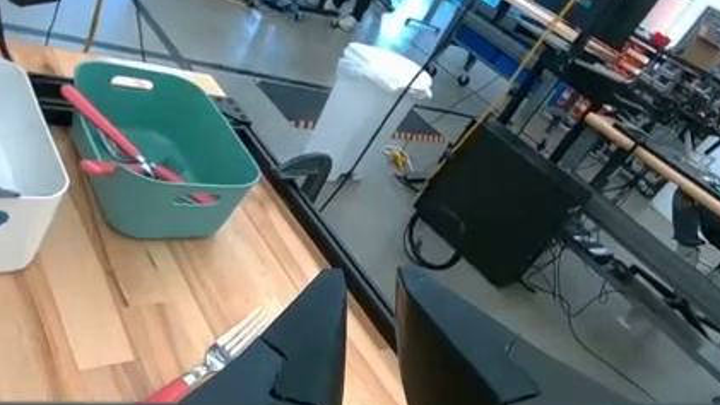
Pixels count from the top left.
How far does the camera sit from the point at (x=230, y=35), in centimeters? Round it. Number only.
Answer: 359
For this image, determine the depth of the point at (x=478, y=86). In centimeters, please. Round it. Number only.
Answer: 477
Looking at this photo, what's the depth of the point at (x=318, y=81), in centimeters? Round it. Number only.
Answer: 371
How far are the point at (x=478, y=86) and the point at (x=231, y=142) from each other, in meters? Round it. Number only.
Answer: 4.43
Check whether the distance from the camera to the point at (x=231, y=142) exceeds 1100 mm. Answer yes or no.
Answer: no
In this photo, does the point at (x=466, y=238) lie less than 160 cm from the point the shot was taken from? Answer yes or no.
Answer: no
